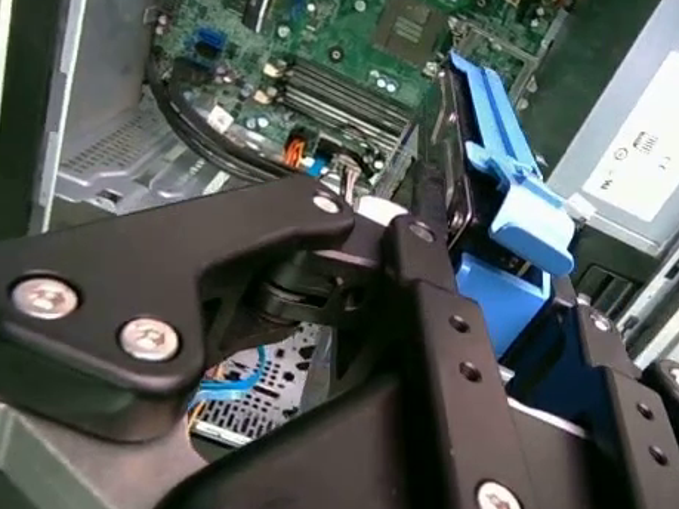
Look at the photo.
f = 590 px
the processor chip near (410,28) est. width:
42 millimetres
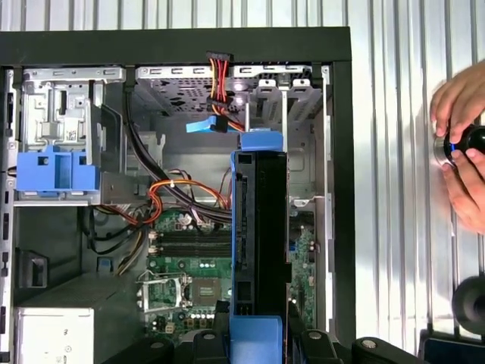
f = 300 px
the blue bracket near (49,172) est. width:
47 millimetres
